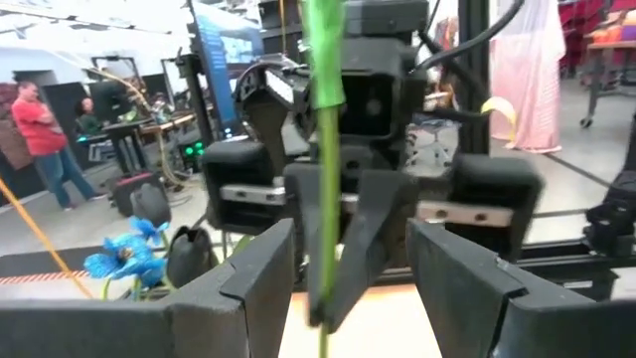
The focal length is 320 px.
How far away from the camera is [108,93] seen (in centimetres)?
383.2

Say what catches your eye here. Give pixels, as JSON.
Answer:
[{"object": "thin green stem", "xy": [324, 179]}]

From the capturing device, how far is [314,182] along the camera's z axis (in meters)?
0.17

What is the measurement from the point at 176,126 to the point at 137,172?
1033 mm

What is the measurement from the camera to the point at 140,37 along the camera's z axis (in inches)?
194.73

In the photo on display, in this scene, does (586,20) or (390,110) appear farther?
(586,20)

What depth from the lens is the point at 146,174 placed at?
3.95 metres

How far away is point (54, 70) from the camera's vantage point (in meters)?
4.48

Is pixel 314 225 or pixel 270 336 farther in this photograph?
pixel 314 225

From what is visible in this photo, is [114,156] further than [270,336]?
Yes

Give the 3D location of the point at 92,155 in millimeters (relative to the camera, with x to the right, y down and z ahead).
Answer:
(-3173, -369, 4447)

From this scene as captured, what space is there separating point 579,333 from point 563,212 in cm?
288.6

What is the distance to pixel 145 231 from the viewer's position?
28.5cm

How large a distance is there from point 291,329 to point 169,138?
483.7 centimetres

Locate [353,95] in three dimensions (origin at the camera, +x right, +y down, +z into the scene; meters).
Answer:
(0.018, -0.047, 0.176)

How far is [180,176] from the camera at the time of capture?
4877mm

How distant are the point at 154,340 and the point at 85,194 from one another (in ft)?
17.51

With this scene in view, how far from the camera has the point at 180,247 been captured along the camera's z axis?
0.703 ft
